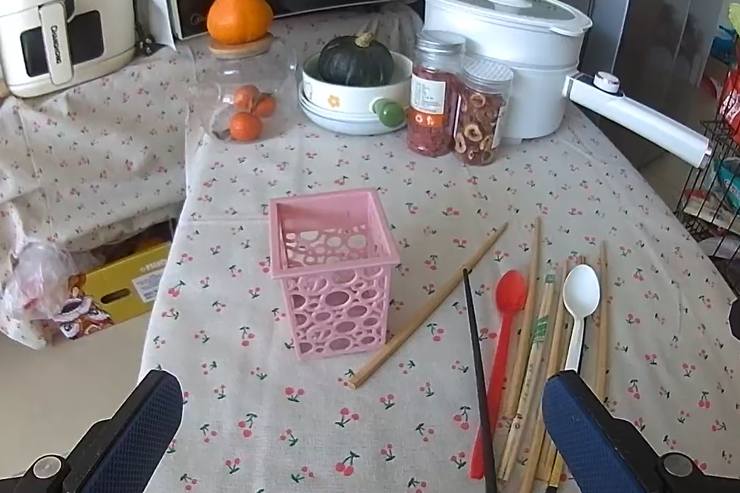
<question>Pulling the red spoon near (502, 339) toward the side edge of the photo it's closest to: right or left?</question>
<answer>right</answer>
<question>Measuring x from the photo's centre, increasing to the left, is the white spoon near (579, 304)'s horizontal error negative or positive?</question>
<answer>negative</answer>
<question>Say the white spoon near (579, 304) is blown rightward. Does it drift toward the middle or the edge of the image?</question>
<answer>the edge</answer>
